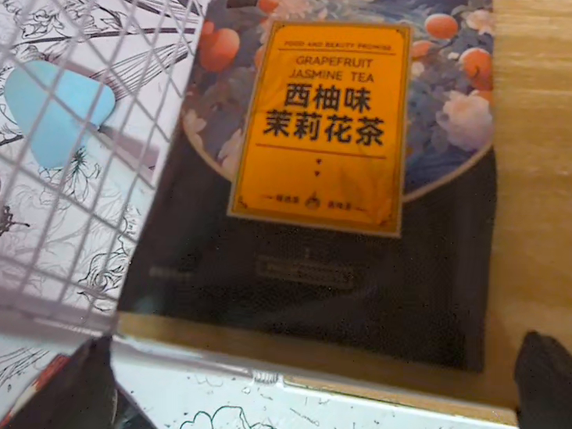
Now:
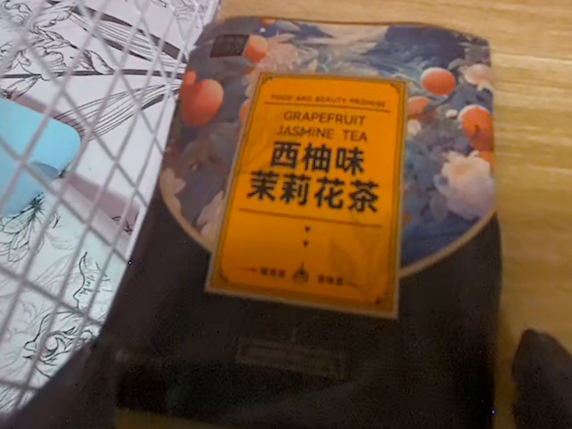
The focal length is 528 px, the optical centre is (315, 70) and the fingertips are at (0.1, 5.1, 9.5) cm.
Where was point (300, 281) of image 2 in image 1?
[312, 206]
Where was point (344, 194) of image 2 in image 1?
[352, 130]
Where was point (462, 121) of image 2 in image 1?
[464, 63]
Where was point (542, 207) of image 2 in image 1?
[523, 125]
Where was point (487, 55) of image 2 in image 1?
[490, 2]
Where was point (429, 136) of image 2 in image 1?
[432, 77]
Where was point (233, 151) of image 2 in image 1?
[249, 92]
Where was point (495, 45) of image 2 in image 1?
out of view
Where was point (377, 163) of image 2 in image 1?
[383, 102]
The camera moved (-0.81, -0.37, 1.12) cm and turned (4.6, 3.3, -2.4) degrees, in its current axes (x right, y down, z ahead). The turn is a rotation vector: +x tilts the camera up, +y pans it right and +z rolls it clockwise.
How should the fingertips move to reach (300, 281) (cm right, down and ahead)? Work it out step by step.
In image 1: (312, 206)
Lens distortion: small, but non-square pixels can throw off triangulation
Estimated depth ≈ 10.8 cm
Right of the camera ≈ -0.3 cm
Down from the camera ≈ 4.0 cm
Offset = (right, down, depth) - fingertips = (-0.3, 4.0, 10.8) - (0.1, 5.1, 9.5) = (-0.4, -1.1, 1.3) cm
Between the fingers? no
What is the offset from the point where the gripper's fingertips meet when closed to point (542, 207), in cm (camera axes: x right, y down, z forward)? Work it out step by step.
In image 1: (523, 125)
Lens distortion: small
Without the rotation = (523, 125) rotated by (-4.6, -3.3, 2.4) degrees = (488, 175)
Parallax in x = 488 - 542 = -54 px
Pixels from centre = 488 - 315 = 173 px
Depth = (focal length · move right - pixels from centre · move ahead) / parallax = (528 · (-0.81) - 173 · 1.12) / (-54) = (-427.68 - 193.76) / (-54) = -621.44 / (-54) = 11.5 cm
Right of the camera ≈ 5.0 cm
Down from the camera ≈ 2.8 cm
Offset = (right, down, depth) - fingertips = (5.0, 2.8, 11.5) - (0.1, 5.1, 9.5) = (4.9, -2.3, 2.0) cm
Between the fingers? no
